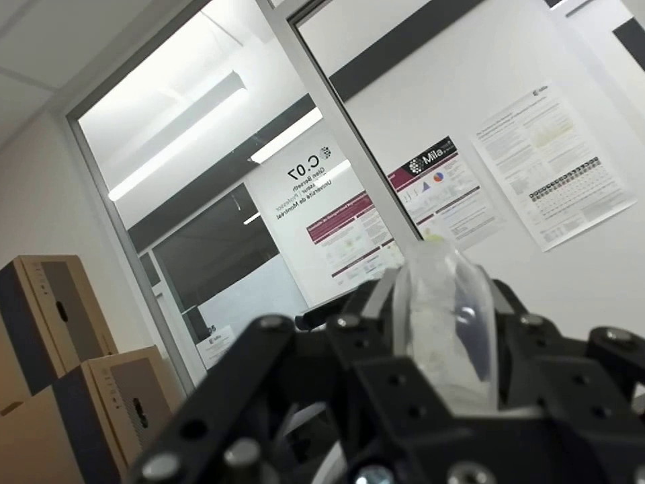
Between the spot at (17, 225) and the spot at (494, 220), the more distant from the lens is the spot at (17, 225).
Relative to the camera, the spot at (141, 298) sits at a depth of 3.24 metres.
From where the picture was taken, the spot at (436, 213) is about 3.24 metres away.
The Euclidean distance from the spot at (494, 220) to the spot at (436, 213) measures 0.37 metres.
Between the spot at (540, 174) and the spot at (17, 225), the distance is 3.59 metres.
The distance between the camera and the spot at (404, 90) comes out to 3.23 metres.
